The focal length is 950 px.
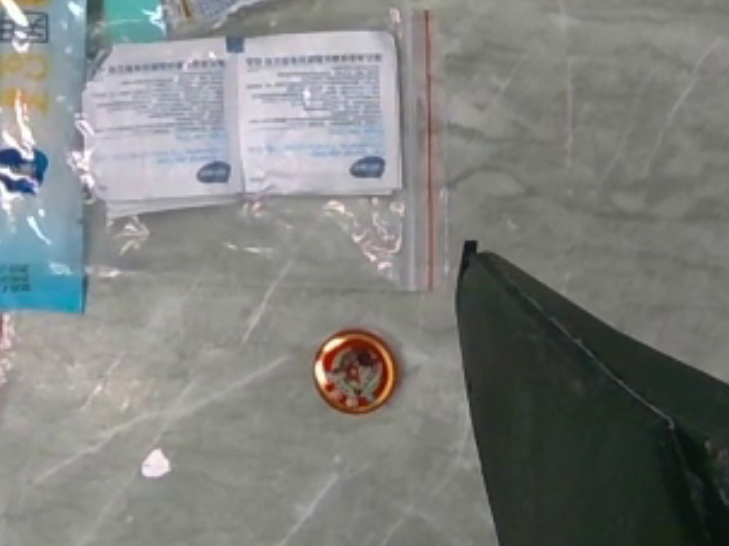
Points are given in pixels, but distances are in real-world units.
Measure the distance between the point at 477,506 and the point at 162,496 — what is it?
10.0cm

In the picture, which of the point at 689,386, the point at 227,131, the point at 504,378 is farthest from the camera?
the point at 227,131

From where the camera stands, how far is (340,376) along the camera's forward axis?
11.90 inches

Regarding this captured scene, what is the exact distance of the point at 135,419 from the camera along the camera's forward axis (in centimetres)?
31.1

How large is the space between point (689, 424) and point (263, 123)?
0.737ft

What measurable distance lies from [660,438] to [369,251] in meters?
0.225

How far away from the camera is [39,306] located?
0.307m

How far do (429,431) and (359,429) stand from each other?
0.86 inches

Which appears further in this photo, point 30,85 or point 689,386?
point 30,85

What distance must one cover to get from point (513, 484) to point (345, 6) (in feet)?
0.693

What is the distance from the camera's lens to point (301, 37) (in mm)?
295

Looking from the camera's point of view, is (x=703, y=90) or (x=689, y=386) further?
(x=703, y=90)

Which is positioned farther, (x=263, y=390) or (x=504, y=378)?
(x=263, y=390)

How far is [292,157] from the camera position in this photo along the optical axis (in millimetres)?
297

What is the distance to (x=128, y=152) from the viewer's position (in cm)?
28.8

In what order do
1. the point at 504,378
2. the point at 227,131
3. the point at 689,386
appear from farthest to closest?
1. the point at 227,131
2. the point at 504,378
3. the point at 689,386

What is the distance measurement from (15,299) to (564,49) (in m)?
0.195

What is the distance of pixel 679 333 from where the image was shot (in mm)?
308

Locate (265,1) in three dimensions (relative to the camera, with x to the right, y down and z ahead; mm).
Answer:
(-32, -88, 297)

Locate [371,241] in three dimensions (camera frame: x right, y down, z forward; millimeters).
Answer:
(2, -10, 306)

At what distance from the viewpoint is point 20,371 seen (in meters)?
0.310

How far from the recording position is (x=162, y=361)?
1.015 feet

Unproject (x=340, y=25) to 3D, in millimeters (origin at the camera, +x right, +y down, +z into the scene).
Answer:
(-8, -80, 302)
